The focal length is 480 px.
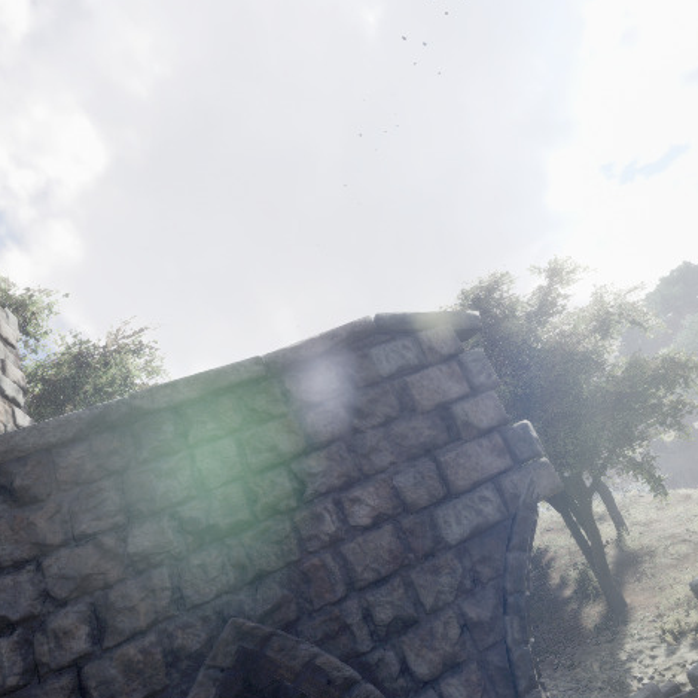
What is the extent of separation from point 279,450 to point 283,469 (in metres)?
0.18

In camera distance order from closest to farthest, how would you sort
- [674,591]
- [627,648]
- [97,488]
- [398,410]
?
[97,488]
[398,410]
[627,648]
[674,591]

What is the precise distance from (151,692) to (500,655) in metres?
2.69

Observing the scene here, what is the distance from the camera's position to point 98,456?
428 centimetres

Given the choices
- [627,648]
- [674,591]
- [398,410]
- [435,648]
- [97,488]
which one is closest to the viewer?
[435,648]

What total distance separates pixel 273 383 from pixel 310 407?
0.44m

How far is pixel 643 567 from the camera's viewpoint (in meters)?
14.2

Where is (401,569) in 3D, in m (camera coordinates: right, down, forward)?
(0.46, 1.91, 4.12)

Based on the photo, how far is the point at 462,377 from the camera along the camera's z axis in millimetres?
4970

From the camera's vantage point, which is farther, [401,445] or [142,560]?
[401,445]

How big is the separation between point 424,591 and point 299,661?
3.67 ft

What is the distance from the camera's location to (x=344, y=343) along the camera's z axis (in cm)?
499

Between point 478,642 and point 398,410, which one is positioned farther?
point 398,410

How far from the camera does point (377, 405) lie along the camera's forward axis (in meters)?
4.76

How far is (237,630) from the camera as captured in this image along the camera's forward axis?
3.77m

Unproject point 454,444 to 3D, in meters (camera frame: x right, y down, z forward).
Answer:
(1.06, 0.95, 4.67)

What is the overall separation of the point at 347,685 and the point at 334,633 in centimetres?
36

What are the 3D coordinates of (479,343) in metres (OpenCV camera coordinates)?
(3.80, -0.15, 13.43)

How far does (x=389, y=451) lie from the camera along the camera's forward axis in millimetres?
4568

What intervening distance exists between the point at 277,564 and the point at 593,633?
496 inches

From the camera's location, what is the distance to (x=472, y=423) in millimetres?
4728

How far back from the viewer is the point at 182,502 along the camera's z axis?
4186mm

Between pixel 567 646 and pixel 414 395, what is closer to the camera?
pixel 414 395
